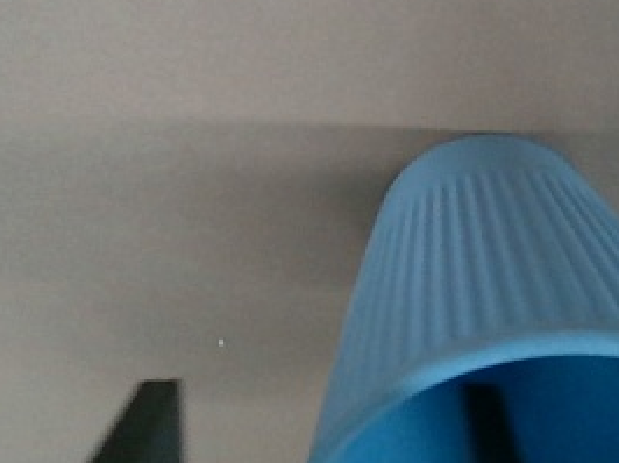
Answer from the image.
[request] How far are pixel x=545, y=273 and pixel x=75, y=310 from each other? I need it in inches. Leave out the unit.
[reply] 5.9
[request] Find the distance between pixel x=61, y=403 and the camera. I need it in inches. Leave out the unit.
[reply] 10.2
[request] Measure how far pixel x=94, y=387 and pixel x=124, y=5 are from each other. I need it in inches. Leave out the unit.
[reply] 4.2
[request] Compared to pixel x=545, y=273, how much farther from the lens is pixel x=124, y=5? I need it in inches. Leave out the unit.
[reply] 2.9
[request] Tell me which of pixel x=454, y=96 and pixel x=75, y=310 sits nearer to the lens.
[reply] pixel x=454, y=96
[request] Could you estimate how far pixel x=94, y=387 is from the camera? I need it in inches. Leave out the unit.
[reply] 10.1
